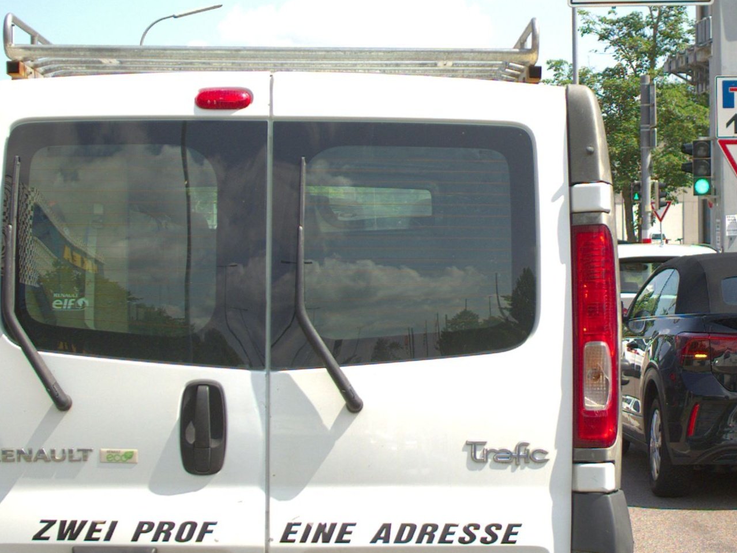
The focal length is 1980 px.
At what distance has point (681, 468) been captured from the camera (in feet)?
38.9

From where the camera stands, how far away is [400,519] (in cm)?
489

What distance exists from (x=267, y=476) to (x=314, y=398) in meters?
0.23

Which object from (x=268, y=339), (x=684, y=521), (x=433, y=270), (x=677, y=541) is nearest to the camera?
(x=268, y=339)

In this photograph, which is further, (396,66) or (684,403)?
(684,403)

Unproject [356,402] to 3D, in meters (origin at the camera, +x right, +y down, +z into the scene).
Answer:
(-0.03, 0.30, 4.81)

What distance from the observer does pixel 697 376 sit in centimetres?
1158

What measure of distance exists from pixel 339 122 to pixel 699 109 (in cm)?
6456

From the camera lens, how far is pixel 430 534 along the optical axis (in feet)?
16.0

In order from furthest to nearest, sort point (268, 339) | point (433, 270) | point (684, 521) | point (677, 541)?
point (684, 521)
point (677, 541)
point (433, 270)
point (268, 339)

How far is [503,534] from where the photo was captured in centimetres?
491

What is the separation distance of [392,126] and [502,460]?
2.85ft

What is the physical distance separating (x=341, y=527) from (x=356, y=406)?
12.0 inches

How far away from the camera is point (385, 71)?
5.12m

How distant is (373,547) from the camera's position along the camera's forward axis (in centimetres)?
485

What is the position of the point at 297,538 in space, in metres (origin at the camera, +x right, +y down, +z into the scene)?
(-0.17, 0.64, 4.84)

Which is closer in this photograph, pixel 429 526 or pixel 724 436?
pixel 429 526

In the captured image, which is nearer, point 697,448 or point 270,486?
point 270,486

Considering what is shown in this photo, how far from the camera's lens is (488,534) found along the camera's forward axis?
490 cm

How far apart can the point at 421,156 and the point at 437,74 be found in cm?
31

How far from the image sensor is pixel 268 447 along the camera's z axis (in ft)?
16.0

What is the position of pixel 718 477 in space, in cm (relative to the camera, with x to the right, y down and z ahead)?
(225, 128, 1272)

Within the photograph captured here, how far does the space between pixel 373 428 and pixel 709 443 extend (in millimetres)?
7120
